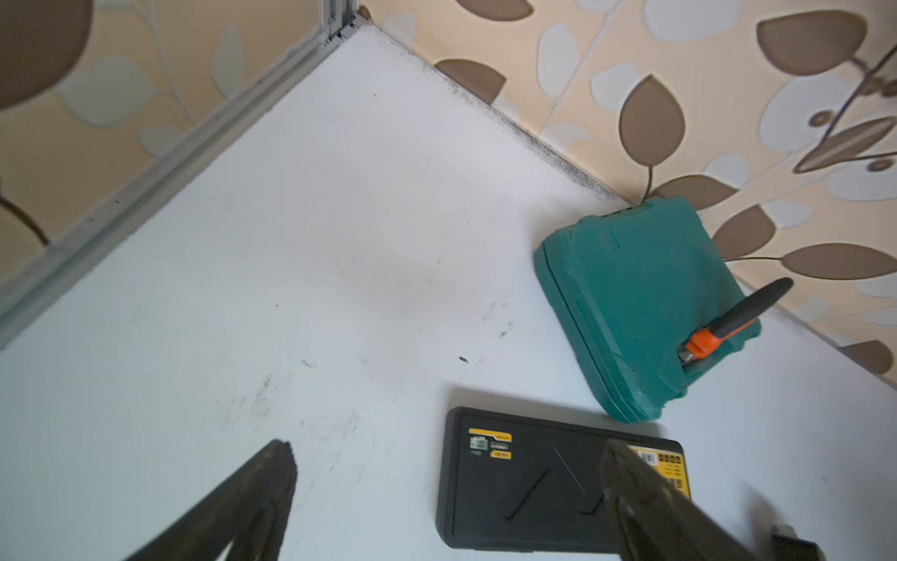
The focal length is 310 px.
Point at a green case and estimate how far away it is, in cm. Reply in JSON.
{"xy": [633, 275], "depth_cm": 32.7}
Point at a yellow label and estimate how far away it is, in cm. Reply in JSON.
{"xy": [496, 435], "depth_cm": 25.5}
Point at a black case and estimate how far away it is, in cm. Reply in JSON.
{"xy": [524, 501], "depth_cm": 24.5}
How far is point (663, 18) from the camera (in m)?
0.321
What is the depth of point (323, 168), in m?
0.316
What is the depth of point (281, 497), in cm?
8.8
